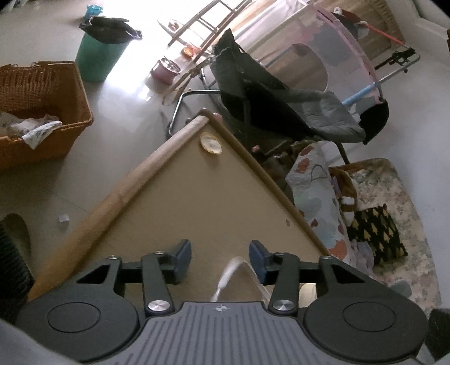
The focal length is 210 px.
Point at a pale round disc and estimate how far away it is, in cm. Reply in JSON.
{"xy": [210, 143], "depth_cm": 26.5}
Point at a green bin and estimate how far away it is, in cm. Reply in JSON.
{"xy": [98, 56], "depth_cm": 59.4}
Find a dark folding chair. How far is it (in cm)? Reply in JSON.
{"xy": [281, 106], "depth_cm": 74.8}
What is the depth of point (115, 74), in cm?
85.7
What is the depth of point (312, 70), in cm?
114.0
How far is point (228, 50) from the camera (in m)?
0.558
